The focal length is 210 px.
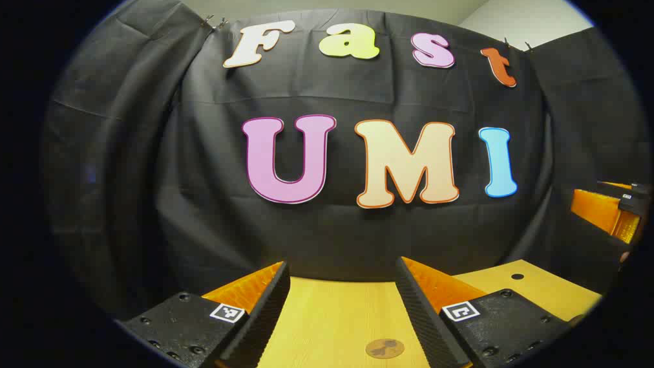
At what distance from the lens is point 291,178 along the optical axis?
62.0 cm

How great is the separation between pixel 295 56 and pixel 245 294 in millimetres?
860

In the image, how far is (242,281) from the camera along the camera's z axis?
111mm

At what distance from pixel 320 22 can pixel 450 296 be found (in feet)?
3.577

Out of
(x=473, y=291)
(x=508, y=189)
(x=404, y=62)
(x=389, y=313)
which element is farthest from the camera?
(x=404, y=62)

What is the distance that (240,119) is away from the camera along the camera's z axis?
25.37 inches

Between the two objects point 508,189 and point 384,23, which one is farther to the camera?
point 384,23

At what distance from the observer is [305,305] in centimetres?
49.3

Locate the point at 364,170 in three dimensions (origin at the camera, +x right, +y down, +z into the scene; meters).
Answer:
(0.111, -0.045, 0.602)

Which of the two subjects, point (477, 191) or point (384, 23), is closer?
point (477, 191)

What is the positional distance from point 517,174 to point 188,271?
1355 millimetres

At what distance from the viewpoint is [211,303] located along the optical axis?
0.239ft

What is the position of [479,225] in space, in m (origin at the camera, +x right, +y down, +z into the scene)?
(0.516, 0.173, 0.557)

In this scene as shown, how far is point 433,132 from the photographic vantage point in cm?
57.7

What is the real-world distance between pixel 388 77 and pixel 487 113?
0.414 m

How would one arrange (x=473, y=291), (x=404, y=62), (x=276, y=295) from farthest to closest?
(x=404, y=62)
(x=276, y=295)
(x=473, y=291)

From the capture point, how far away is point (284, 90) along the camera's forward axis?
64.6 centimetres

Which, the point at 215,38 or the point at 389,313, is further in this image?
the point at 215,38

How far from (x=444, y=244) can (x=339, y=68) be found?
2.589ft

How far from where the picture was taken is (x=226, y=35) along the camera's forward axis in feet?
2.278

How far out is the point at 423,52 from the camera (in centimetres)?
63.0

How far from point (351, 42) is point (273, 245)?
0.928m

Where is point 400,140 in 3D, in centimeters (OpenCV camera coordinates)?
(22.3, -14.9, 58.8)
